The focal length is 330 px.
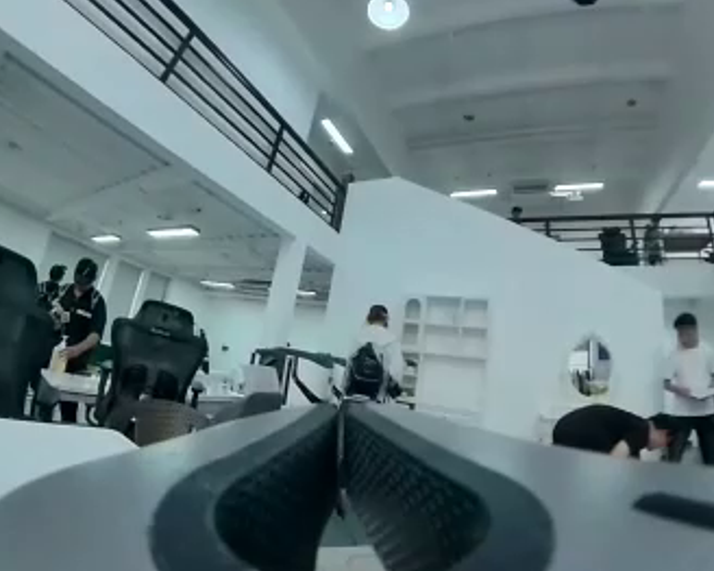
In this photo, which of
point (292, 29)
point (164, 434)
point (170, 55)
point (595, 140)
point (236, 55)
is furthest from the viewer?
point (595, 140)

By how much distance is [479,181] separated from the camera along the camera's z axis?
6987mm

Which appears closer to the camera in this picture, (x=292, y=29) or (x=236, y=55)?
(x=236, y=55)

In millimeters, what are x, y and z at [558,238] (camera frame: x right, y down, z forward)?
(3349, -700, 5002)

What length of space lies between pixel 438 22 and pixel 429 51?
50.6 cm

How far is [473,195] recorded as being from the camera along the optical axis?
22.975ft

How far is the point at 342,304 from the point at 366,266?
545mm

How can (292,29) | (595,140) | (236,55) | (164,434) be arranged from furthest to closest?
(595,140) → (292,29) → (236,55) → (164,434)

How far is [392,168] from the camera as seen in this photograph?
5920 mm

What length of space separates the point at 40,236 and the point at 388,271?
5.72 meters

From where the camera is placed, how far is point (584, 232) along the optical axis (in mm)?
4913

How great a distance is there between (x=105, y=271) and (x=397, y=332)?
551.4cm

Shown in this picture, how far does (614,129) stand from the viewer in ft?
15.97

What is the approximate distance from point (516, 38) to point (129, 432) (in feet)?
19.88

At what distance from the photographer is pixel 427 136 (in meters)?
5.99

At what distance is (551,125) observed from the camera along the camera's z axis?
5.16 m

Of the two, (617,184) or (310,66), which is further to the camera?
(617,184)

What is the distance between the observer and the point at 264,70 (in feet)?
10.42

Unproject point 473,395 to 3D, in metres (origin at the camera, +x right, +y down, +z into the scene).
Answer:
(1.184, 1.134, 3.263)

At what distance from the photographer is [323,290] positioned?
5796 mm

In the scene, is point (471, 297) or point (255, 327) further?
point (255, 327)

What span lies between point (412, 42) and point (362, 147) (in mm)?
1932

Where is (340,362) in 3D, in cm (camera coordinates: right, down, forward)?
(-15.9, 77.9, 329.1)
